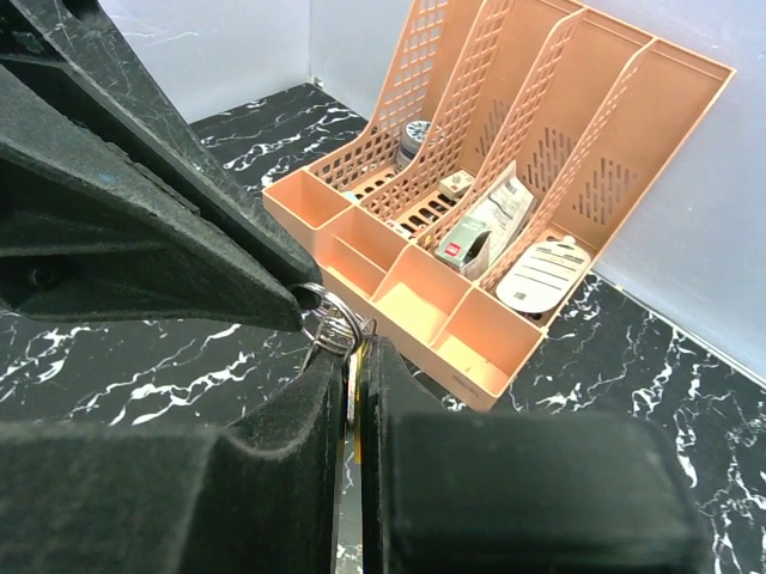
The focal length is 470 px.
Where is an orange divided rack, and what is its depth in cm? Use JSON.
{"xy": [548, 86], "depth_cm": 55.5}
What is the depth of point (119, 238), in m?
0.105
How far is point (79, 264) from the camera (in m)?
0.123
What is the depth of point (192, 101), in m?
0.723
